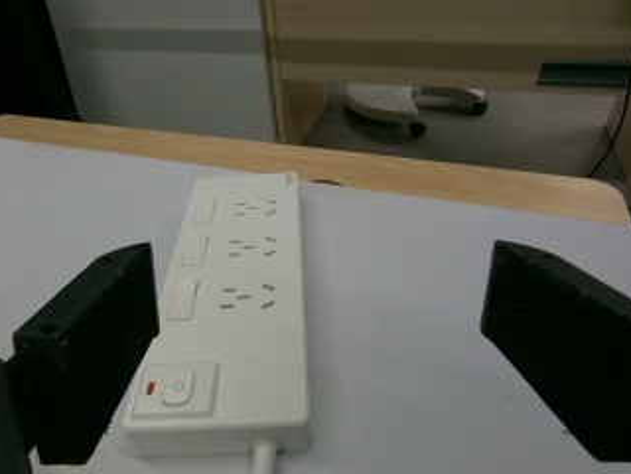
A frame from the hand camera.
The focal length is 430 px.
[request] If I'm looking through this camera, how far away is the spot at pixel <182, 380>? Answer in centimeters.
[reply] That's 20.1 cm.
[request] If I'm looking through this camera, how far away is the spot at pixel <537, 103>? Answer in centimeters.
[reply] That's 196.6 cm.
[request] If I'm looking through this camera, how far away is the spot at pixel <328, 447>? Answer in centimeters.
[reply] That's 20.1 cm.
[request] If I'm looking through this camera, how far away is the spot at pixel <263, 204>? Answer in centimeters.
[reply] That's 31.5 cm.
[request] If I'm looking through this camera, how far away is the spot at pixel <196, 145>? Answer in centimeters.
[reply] That's 49.2 cm.
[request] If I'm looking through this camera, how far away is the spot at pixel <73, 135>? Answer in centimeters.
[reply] That's 53.1 cm.
